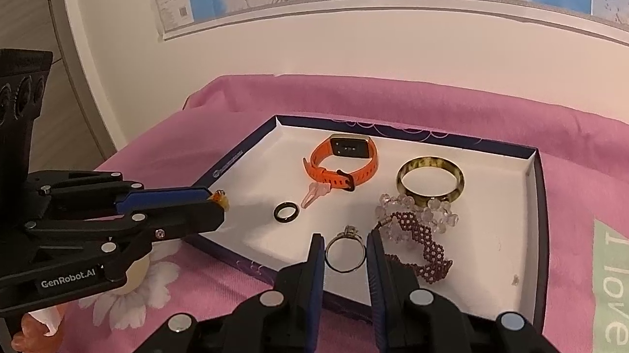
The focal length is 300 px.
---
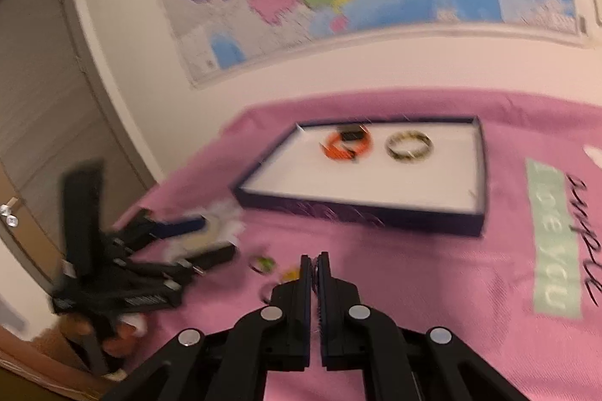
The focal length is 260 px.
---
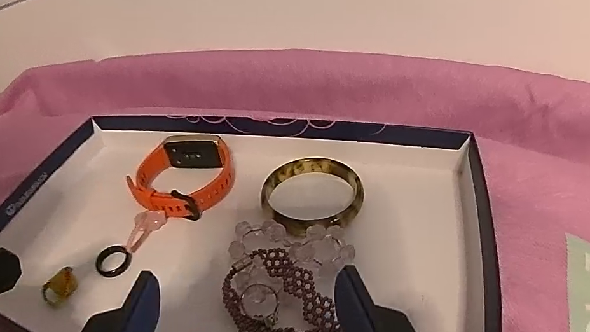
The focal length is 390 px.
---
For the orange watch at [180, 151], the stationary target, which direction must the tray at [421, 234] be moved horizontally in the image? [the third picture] left
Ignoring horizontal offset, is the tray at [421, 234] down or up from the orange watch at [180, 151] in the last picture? down
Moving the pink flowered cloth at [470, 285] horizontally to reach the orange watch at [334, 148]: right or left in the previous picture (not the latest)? left
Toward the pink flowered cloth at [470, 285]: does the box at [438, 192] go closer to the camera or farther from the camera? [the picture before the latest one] closer
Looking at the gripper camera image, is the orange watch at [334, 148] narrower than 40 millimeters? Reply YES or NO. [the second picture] NO
